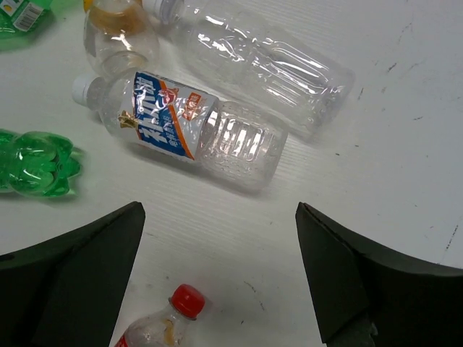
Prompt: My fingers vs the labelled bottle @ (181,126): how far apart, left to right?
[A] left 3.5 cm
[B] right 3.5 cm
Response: [A]

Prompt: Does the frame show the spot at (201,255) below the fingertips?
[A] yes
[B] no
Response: [A]

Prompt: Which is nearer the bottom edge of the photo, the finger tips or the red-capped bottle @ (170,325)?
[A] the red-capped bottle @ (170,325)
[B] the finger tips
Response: [A]

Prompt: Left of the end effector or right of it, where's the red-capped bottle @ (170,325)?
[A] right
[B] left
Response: [B]

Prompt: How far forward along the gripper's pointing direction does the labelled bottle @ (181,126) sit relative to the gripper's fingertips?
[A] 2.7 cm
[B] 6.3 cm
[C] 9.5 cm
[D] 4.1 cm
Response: [C]

